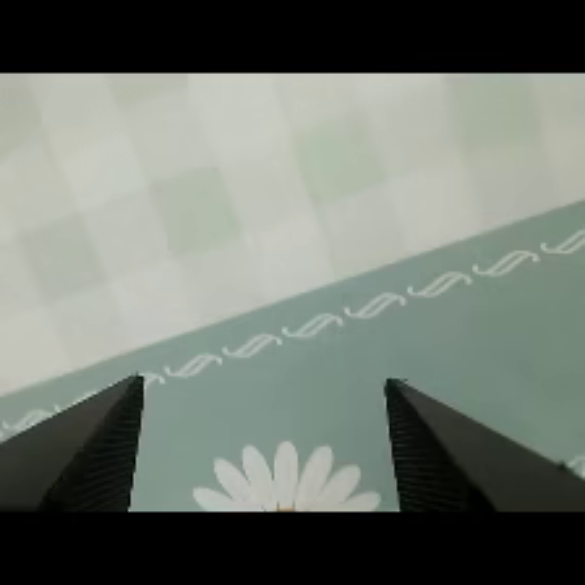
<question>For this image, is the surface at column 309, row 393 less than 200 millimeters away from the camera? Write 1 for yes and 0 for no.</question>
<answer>0</answer>
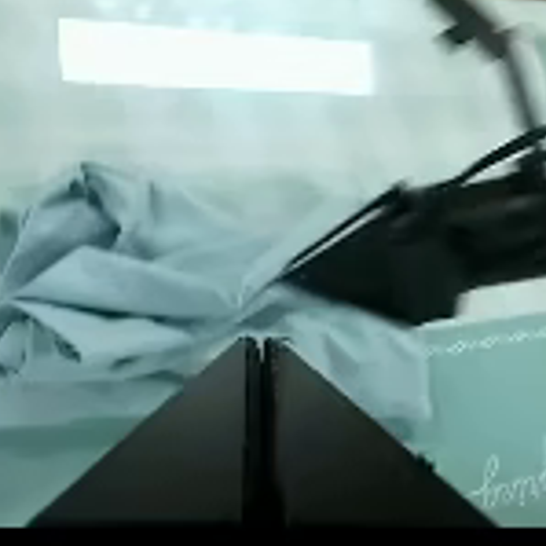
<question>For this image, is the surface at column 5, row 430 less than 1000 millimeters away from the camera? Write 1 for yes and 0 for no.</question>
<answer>1</answer>
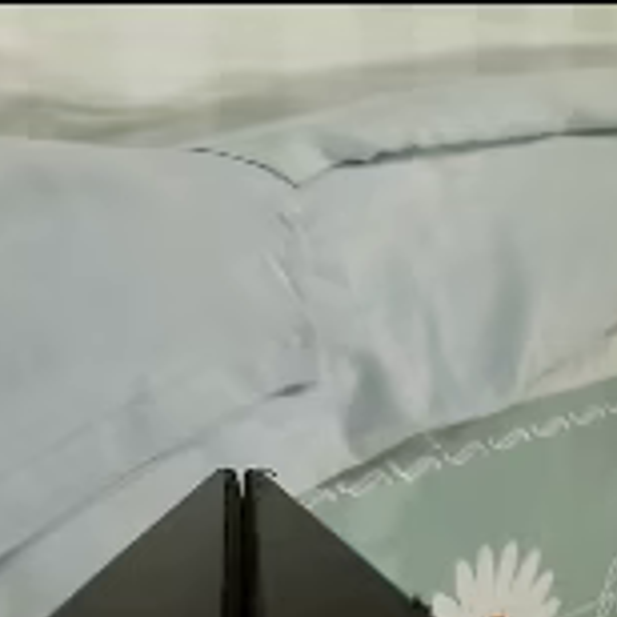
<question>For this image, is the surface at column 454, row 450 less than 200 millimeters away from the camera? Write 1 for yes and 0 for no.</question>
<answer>0</answer>
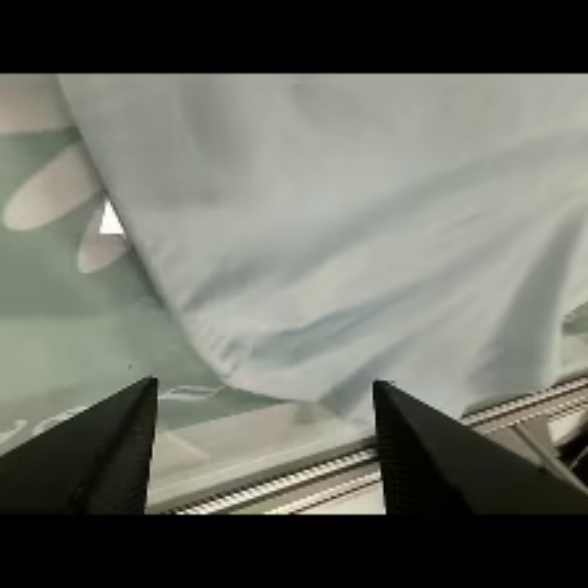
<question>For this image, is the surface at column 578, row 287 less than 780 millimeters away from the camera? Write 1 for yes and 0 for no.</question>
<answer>1</answer>
